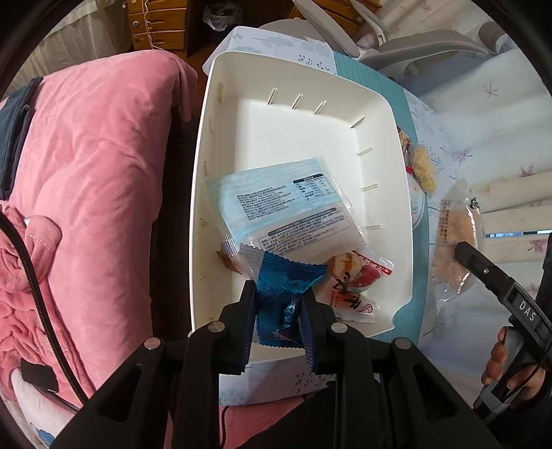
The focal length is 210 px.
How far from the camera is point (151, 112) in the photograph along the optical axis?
0.34 m

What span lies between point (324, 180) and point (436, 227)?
1.084ft

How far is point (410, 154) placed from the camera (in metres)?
0.32

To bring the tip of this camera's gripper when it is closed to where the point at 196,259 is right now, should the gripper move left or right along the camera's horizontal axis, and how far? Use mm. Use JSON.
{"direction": "left", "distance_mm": 59}

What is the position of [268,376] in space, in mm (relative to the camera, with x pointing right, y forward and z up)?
(-9, 236, -189)

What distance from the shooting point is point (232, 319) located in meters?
0.08

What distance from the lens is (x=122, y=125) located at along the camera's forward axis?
300mm

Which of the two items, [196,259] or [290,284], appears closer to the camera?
[290,284]

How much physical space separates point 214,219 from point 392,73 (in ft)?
2.10

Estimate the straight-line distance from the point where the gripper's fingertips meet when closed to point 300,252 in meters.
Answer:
0.07

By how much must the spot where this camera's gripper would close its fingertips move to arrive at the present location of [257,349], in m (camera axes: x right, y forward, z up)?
(-0.015, 0.038, -0.067)

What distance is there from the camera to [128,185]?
0.33 meters

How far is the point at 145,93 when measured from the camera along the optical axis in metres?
0.31

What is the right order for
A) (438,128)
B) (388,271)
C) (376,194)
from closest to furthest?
(388,271) → (376,194) → (438,128)

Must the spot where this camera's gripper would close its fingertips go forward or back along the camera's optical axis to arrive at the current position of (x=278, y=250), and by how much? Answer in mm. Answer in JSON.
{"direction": "forward", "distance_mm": 55}

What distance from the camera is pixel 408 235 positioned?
217 millimetres

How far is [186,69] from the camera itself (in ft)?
1.30

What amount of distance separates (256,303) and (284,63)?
246 mm

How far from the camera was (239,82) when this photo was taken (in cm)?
21.4

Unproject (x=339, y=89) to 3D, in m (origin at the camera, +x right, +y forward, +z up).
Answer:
(0.085, 0.223, 0.192)

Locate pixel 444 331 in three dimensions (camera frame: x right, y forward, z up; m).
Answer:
(0.447, 0.381, -0.254)

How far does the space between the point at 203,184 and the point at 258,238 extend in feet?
0.21

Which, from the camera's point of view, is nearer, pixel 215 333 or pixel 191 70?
pixel 215 333

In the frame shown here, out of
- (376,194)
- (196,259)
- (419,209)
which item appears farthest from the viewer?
(419,209)

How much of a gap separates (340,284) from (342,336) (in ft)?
0.49

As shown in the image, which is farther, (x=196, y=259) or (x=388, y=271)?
(x=388, y=271)

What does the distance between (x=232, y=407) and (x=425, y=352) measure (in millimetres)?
438
